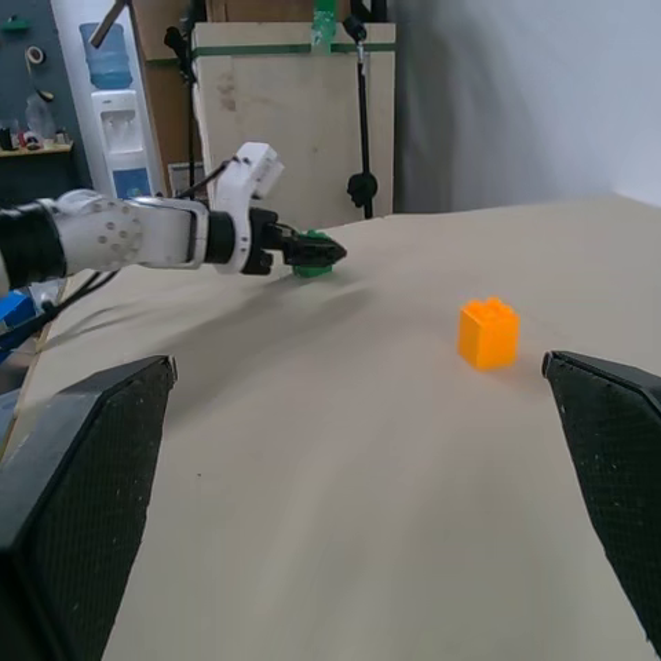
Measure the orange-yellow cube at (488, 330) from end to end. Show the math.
Physical size ≈ 4.9 cm
Endpoints: (488, 300), (488, 369)
Size in the image = 369 − 300 = 69 px
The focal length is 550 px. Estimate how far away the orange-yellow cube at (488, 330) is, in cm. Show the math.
Distance from the camera = focal length × physical size ÷ size in the image = 550 × 4.9 ÷ 69 = 39.1 cm
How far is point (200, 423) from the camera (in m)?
0.343
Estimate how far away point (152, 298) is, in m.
0.545
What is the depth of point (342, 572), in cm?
23.6
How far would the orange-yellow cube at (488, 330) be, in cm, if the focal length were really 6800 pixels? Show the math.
Distance from the camera = focal length × physical size ÷ size in the image = 6800 × 4.9 ÷ 69 = 482.9 cm
